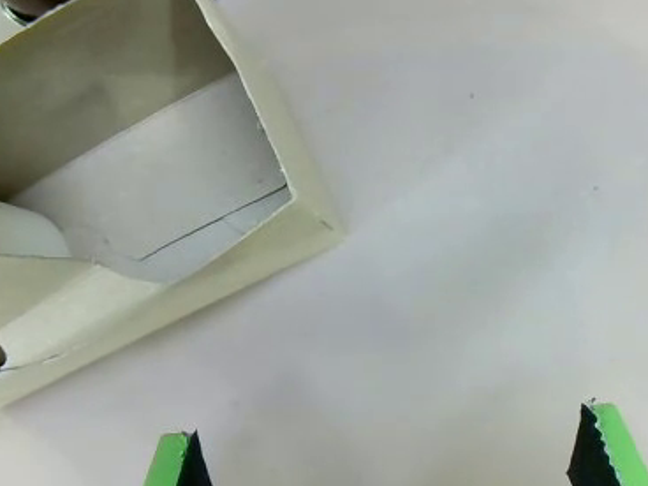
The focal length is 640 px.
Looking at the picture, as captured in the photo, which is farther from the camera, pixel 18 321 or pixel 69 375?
pixel 69 375

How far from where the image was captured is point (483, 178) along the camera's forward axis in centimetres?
23.1

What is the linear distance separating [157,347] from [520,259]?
0.14m

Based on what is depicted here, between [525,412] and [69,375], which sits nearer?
[525,412]

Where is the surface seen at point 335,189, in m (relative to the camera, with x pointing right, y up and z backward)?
(0.004, 0.020, -0.241)

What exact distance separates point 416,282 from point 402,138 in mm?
55

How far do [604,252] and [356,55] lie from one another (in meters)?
0.12

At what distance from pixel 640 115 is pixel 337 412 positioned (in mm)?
163

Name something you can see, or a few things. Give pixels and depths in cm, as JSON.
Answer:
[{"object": "carrier", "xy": [108, 215], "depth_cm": 25.6}]

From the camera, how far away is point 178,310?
0.22 metres

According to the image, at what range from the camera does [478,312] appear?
0.23 m

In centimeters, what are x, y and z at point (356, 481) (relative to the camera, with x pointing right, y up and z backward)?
(1.2, -8.9, -22.6)

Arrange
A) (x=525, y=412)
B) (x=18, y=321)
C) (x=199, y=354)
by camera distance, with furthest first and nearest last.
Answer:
(x=199, y=354) → (x=525, y=412) → (x=18, y=321)

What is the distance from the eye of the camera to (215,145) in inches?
9.89

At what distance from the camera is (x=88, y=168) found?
0.856 ft

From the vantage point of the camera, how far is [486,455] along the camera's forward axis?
21.9cm

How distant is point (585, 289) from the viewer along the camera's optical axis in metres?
0.22

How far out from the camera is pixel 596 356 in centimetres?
21.6
